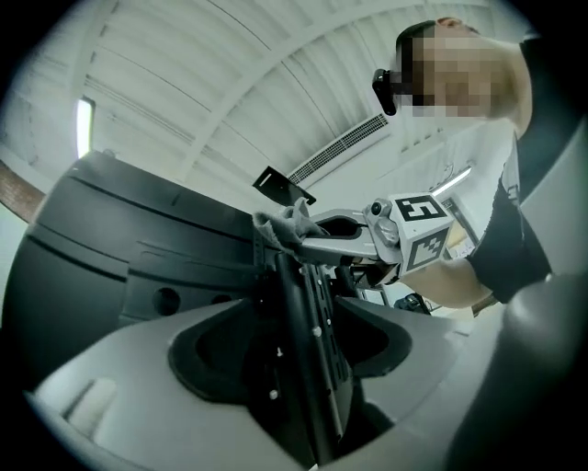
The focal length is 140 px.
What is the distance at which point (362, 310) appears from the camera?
63 mm

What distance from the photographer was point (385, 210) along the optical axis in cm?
16.2

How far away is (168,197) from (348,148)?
1456 millimetres

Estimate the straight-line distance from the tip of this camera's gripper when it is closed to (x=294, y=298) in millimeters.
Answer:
91

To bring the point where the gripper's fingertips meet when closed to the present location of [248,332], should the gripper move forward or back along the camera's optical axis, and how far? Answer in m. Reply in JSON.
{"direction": "back", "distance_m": 0.031}

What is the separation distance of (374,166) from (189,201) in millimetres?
1793

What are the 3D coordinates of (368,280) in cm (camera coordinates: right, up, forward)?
(10.7, -6.6, 17.7)

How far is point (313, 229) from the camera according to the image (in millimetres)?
175

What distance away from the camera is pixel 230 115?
1000 mm

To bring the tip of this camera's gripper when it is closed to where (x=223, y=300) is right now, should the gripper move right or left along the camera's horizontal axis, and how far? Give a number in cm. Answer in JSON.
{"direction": "left", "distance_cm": 9.9}

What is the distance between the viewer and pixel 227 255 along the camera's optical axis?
0.929 feet

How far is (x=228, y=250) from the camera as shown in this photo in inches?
11.45

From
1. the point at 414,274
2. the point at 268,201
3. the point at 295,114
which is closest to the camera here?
the point at 414,274

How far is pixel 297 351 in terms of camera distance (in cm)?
15.5

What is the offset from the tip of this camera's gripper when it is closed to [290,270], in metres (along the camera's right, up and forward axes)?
(-0.012, -0.005, 0.101)

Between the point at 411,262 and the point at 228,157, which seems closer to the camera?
the point at 411,262

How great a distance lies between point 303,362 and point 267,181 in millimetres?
509

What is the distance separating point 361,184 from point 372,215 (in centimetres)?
176.6

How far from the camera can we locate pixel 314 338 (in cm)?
16.3

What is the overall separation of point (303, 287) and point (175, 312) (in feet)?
0.555

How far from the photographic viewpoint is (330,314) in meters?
0.282

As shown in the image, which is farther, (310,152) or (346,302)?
(310,152)

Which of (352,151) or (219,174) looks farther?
(219,174)

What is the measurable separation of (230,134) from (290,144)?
2.123 ft

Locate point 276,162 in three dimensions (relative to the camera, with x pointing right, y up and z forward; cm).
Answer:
(-20.7, 84.1, 153.5)

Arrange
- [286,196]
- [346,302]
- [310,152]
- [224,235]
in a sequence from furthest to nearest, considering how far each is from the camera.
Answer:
[310,152] > [286,196] > [224,235] > [346,302]

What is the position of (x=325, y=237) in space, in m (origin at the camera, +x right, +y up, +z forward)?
(0.040, -0.006, 0.171)
